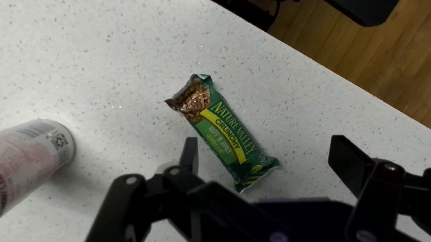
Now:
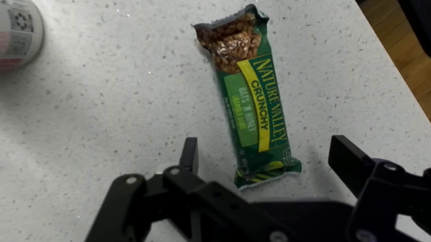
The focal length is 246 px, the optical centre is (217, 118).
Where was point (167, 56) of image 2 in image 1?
[155, 122]
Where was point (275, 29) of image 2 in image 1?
[220, 75]
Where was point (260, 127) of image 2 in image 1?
[234, 147]
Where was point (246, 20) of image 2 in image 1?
[195, 82]
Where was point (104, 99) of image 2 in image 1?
[125, 165]
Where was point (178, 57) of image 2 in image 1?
[163, 119]
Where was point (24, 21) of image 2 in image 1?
[61, 140]
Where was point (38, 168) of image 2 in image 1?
hidden
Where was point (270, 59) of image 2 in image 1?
[221, 102]
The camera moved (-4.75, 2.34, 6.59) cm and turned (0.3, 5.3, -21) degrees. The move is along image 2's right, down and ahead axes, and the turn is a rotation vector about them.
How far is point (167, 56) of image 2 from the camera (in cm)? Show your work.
Same point in image 1: (155, 122)
Lens distortion: small
With the camera's turn undone = (155, 122) rotated by (-0.3, -5.3, 21) degrees = (133, 96)
Shift in y = 96 - 56 = 40 px
Pixels from centre = 96 - 118 = -22 px
Depth = (focal length * move down - pixels from centre * move ahead) / shift = (246 * 2.34 - (-22) * 6.59) / 40 = (575.64 - (-144.98)) / 40 = 720.62 / 40 = 18.0 cm
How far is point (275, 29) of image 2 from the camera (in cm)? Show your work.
Same point in image 1: (220, 75)
Lens distortion: small
With the camera's turn undone = (220, 75) rotated by (-0.3, -5.3, 21) degrees = (213, 76)
Shift in x = 213 - 275 = -62 px
Pixels from centre = 213 - 217 = -4 px
Depth = (focal length * move right - pixels from centre * move ahead) / shift = (246 * (-4.75) - (-4) * 6.59) / (-62) = (-1168.5 - (-26.36)) / (-62) = -1142.14 / (-62) = 18.4 cm
